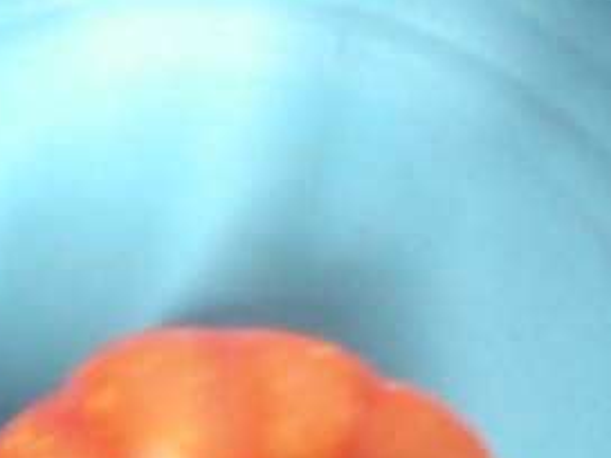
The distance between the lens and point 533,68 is 0.166 metres.
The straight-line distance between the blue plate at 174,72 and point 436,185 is 0.047 metres.
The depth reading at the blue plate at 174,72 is 0.168 metres.
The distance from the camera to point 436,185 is 0.170 metres.
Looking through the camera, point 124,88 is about 0.167 metres away.
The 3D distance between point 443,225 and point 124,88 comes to 0.057 metres.
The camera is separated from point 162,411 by 0.106 metres.
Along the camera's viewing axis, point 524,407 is 0.165 metres out.
